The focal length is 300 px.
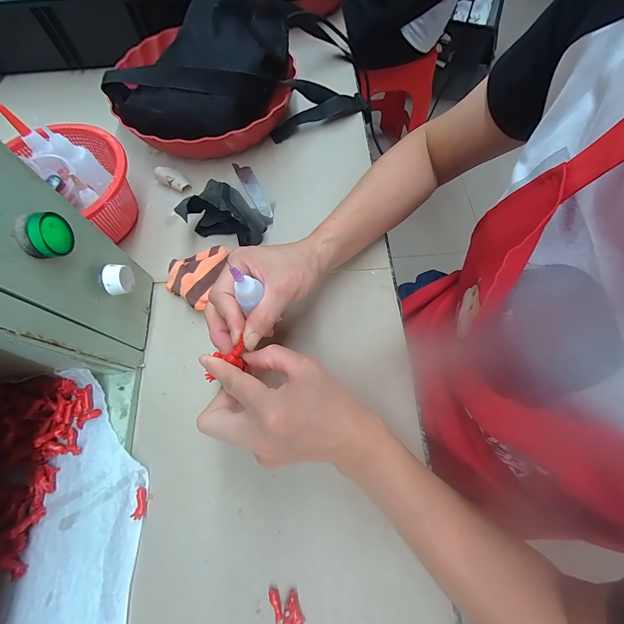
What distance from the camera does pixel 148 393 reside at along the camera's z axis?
0.294 metres

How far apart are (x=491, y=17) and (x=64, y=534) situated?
2021 millimetres

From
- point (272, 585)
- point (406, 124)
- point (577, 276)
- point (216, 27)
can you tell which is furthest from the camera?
point (406, 124)

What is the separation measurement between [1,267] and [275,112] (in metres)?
0.333

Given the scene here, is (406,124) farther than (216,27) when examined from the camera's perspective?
Yes

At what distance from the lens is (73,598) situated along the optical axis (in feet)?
0.730

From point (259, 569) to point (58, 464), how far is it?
0.191m

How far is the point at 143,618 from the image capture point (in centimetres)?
23.2

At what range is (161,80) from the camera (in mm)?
344

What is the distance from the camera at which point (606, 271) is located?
0.170 meters

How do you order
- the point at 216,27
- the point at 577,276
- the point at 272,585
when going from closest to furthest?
the point at 577,276, the point at 272,585, the point at 216,27

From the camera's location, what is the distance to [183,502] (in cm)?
25.9

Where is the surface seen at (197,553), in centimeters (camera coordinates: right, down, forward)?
(-9.5, 20.0, 24.6)

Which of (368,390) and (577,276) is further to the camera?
(368,390)

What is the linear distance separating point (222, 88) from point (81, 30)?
0.902 feet

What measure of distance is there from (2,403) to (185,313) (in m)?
0.167

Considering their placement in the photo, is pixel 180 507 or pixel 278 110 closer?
pixel 180 507

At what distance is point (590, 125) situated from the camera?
17.8 cm

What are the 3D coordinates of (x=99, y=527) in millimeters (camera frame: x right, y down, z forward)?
(-173, 175, 241)

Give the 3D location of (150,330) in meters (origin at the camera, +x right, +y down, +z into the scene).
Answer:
(-0.173, 0.020, 0.318)

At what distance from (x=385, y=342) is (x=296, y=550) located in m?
0.199

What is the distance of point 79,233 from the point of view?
0.758 feet

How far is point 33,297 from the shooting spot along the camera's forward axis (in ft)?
0.620
